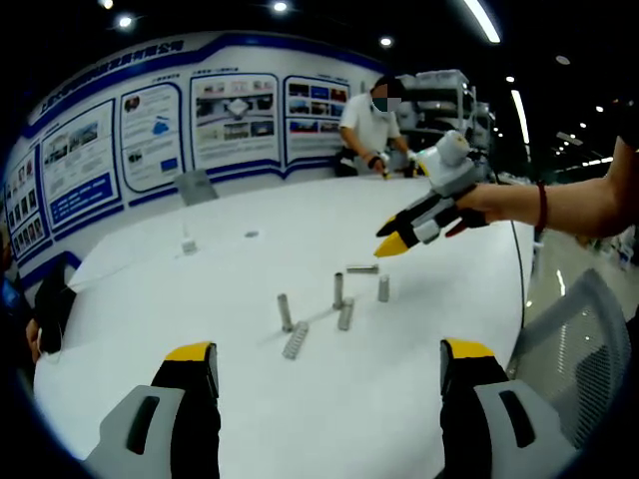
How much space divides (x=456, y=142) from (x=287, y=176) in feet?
7.74

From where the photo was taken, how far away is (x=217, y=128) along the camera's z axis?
1672mm

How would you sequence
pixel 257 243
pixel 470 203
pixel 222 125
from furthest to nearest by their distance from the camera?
pixel 222 125
pixel 257 243
pixel 470 203

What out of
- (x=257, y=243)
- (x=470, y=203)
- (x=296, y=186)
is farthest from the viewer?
(x=296, y=186)

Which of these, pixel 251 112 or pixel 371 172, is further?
pixel 251 112

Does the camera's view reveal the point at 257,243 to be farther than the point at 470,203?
Yes

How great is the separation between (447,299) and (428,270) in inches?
3.44

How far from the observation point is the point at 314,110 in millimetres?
2178

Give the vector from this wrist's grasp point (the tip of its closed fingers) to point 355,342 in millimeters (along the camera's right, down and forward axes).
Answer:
(36, 65, 128)

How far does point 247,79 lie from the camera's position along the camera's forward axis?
158.8cm

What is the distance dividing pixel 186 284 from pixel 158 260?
0.586ft

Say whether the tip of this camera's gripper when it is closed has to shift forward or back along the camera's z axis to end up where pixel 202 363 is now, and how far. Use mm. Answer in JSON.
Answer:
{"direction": "back", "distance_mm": 40}

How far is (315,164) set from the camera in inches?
98.83

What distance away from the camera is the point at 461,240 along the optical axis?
494 mm

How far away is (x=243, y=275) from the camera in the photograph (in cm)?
37.8

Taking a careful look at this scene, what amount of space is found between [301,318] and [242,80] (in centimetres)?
234.7

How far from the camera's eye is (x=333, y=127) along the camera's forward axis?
2.43 metres

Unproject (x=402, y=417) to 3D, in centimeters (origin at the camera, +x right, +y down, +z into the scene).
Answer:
(7.7, 17.1, 14.6)

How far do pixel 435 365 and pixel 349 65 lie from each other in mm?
3254

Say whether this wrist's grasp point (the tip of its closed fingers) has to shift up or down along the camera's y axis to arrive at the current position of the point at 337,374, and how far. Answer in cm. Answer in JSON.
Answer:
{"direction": "down", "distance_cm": 8.5}

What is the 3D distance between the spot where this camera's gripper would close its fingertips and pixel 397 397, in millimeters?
135

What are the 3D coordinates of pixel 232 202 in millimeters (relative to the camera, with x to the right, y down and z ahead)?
(-419, -193, 883)

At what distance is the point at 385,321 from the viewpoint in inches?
10.73

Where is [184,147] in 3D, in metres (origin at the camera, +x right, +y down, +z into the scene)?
(-1.353, -0.940, 1.555)

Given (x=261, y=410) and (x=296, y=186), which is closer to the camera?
(x=261, y=410)

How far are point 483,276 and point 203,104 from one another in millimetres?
2362

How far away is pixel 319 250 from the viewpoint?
18.11 inches
